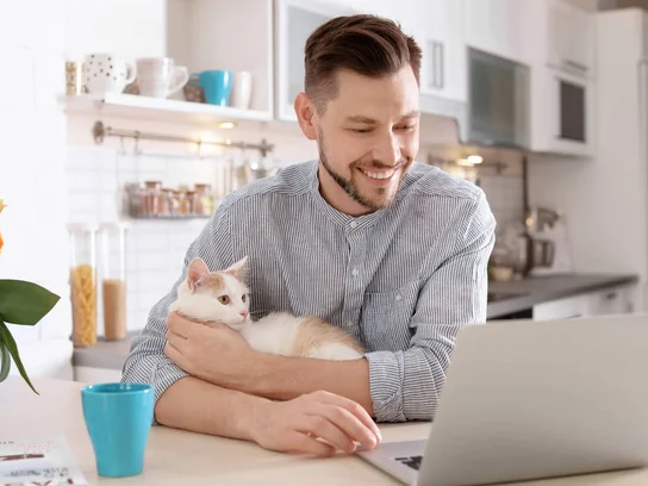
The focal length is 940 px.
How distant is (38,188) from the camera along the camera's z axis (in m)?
2.33

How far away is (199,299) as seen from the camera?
150 cm

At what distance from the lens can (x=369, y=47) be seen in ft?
5.09

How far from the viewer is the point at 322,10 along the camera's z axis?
10.1 ft

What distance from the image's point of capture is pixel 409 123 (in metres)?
1.57

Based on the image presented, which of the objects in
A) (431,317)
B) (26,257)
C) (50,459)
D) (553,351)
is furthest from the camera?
(26,257)

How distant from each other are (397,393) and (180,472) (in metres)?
0.41

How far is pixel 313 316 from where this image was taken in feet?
5.35

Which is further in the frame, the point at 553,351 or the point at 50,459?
the point at 50,459

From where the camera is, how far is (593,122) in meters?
4.80

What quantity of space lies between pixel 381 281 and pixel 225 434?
50 cm

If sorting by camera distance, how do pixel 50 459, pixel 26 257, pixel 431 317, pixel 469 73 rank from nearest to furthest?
pixel 50 459, pixel 431 317, pixel 26 257, pixel 469 73

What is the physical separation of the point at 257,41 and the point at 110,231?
742mm

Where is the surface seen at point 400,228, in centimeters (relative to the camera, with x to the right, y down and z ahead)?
(14, -3, 170)

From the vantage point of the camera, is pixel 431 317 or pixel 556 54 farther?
pixel 556 54

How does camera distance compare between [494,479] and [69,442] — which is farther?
[69,442]

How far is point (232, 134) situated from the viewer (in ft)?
10.3

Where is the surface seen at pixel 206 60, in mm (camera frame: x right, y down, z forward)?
(-377, -587, 3024)

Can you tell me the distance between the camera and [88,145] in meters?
2.71

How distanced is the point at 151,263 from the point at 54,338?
0.58 m

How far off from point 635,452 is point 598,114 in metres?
3.92

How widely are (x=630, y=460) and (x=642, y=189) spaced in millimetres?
3784

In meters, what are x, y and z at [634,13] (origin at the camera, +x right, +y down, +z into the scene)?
(1.53, -1.13, 4.66)
